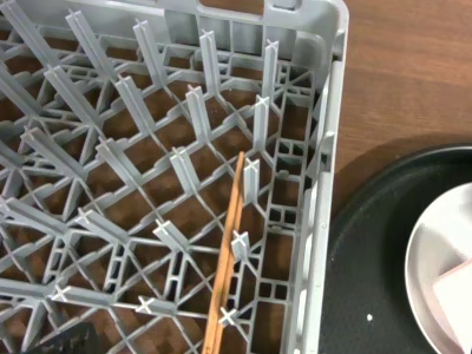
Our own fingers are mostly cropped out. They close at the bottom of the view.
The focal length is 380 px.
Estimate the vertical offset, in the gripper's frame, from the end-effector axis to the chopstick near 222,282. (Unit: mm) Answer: down 121
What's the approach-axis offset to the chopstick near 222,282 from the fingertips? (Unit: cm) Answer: 18.2
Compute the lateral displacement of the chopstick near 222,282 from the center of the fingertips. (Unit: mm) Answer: left 55
